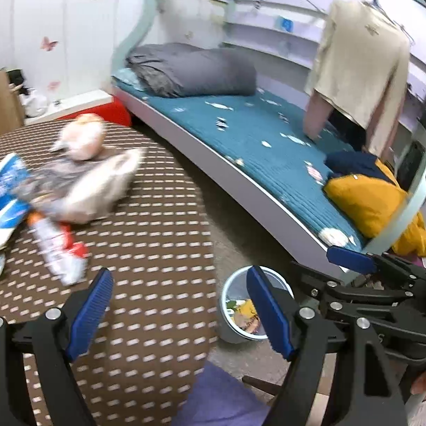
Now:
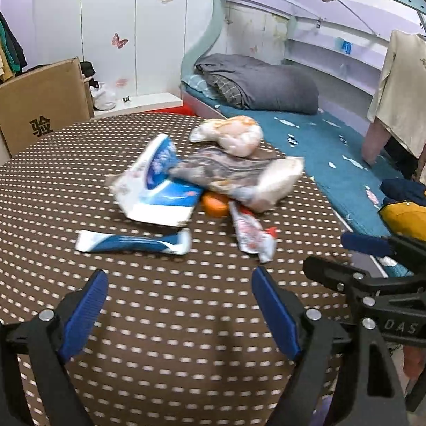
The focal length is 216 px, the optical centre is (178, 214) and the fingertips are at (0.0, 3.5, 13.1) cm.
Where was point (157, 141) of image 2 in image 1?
[1, 164]
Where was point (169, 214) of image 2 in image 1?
out of view
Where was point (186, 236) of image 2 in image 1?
[2, 260]
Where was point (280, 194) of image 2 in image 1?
[103, 200]
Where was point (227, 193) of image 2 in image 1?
[41, 209]
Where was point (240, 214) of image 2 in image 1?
[55, 229]
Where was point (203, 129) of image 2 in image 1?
[60, 135]
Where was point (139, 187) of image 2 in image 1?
out of view
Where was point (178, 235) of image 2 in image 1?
out of view
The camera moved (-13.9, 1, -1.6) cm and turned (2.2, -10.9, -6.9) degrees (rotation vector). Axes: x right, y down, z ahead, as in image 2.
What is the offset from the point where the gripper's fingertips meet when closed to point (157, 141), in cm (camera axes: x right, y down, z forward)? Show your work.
Same point in image 1: (1, 164)
Lens distortion: too large to triangulate
Depth by eye ≈ 24.5 cm
Right of the camera ≈ -2.6 cm
Down from the camera ≈ -8.7 cm
Offset = (right, down, depth) - fingertips = (-2.6, -8.7, 24.5) - (0.0, 3.5, 13.1) = (-2.6, -12.2, 11.4) cm
Between the fingers? no
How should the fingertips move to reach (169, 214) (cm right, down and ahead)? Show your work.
Same point in image 1: out of view, so can't triangulate
Depth by eye ≈ 20.0 cm
Right of the camera = (x - centre x) × depth / focal length = (169 - 178) × 20.0 / 216 = -0.8 cm
Down from the camera = (y - centre y) × depth / focal length = (214 - 214) × 20.0 / 216 = 0.0 cm
Offset = (right, down, depth) - fingertips = (-0.8, 0.0, 20.0) - (0.0, 3.5, 13.1) = (-0.8, -3.5, 6.9) cm
Between the fingers? no
